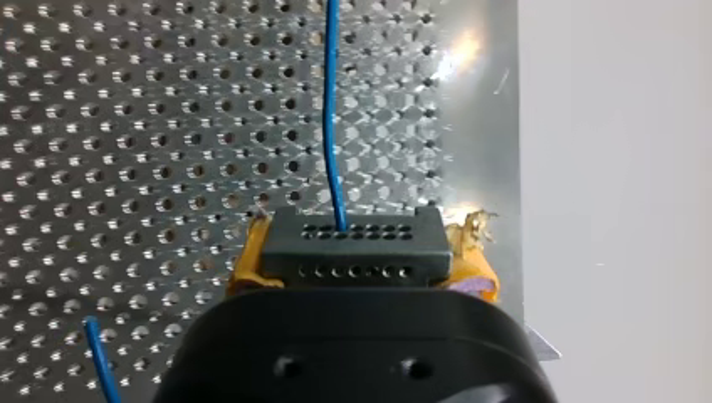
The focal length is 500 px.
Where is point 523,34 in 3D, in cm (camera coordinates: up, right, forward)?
(11.7, 11.4, 34.0)

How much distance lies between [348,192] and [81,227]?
16.9 centimetres

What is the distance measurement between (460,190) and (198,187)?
17.1 centimetres

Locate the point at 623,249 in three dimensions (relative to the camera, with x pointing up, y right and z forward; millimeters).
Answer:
(-29, 190, 357)

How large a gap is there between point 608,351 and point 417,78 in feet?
0.780

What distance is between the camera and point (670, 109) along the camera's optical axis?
13.94 inches

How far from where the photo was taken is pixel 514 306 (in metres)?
0.343

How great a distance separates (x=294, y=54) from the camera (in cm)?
32.1

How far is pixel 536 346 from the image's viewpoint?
0.359 m

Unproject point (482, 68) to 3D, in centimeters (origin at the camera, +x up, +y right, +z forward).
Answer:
(9.3, 8.5, 33.4)

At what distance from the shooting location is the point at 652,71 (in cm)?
35.1

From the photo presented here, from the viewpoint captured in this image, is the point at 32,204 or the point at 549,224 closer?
the point at 32,204

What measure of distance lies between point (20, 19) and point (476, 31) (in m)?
0.283

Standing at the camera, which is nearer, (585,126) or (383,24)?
(383,24)

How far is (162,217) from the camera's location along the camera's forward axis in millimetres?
317

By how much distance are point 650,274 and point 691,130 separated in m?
0.106

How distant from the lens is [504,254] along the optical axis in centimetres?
34.2

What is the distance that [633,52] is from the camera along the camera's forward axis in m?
0.349

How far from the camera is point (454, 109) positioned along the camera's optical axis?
1.095 ft

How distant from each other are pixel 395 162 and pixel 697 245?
230 mm

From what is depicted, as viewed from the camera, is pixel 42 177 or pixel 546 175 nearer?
pixel 42 177
